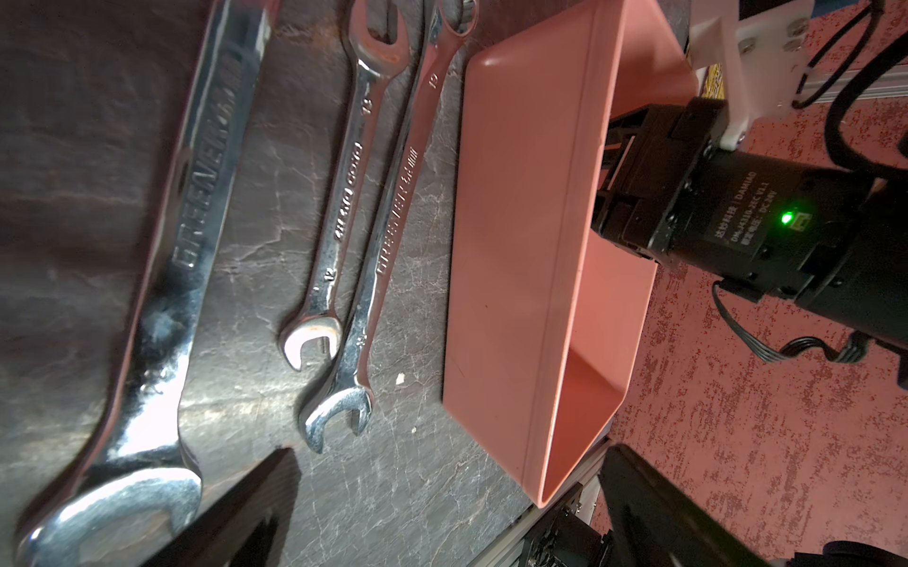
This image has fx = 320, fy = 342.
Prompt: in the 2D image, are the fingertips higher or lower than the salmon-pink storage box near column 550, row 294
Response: lower

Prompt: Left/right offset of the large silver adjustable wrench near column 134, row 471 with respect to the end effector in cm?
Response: 10.9cm left

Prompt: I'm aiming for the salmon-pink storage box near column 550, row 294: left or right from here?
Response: right

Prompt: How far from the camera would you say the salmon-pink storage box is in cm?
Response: approximately 14.4cm

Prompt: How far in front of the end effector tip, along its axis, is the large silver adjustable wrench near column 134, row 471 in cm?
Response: approximately 0.7cm

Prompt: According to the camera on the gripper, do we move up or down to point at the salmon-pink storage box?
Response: up

